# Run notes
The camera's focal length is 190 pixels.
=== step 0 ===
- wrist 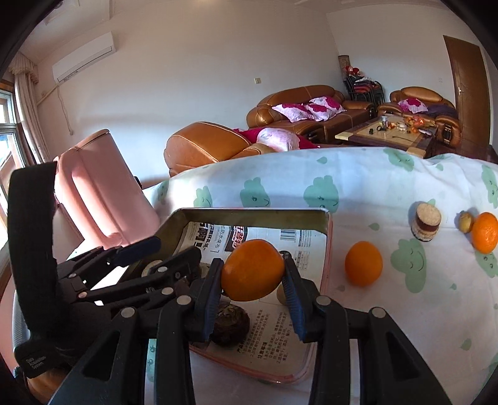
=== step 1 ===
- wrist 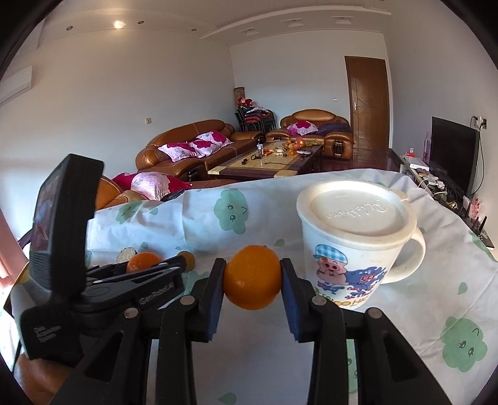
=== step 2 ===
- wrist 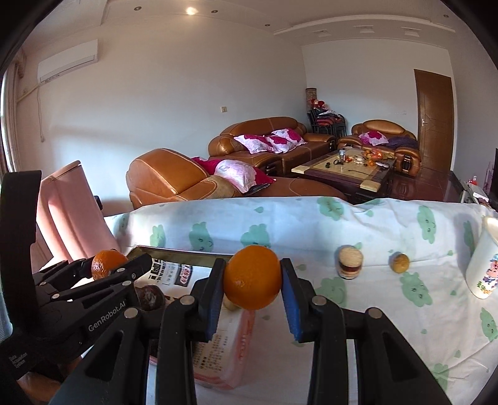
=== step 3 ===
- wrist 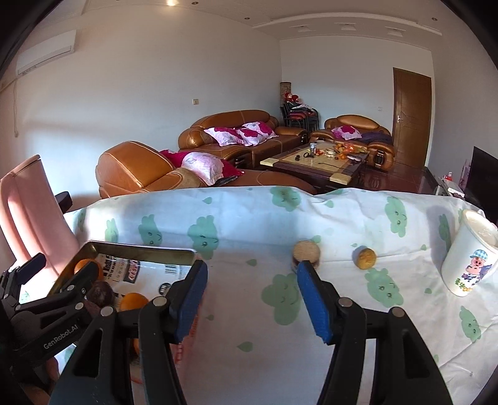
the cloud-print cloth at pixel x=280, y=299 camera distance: 192 millimeters
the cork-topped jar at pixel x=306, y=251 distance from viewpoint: 213 millimeters
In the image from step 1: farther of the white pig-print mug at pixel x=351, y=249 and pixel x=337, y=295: pixel x=337, y=295
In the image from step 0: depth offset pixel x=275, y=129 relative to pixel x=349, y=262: 1142 millimeters
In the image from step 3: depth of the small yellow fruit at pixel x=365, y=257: 206 millimeters
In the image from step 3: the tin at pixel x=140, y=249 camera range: 214 millimeters
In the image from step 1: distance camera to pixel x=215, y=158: 2383 millimeters
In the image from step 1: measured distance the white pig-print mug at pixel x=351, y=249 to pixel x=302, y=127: 3448 millimeters
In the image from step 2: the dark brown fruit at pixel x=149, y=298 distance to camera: 199 millimeters
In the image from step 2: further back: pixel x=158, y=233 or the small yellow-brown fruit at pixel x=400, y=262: pixel x=158, y=233
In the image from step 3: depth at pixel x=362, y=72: 2621 millimeters
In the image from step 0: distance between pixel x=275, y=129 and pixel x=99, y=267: 1367 millimeters
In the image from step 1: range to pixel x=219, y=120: 3411 millimeters
